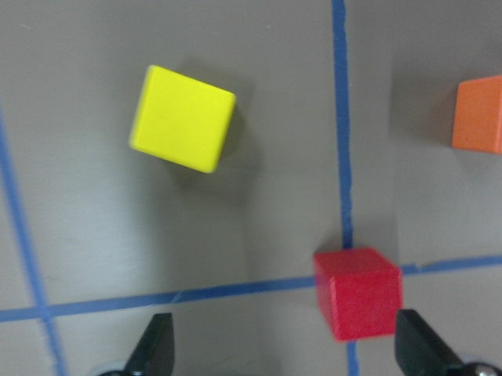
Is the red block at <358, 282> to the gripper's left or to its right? right
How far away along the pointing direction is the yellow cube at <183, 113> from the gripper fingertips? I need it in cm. 4.0 cm
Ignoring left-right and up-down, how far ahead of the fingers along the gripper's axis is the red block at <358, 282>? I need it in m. 0.056 m
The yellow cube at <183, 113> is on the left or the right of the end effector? left
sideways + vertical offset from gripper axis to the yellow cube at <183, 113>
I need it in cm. left by 4.9 cm, up by 9.3 cm
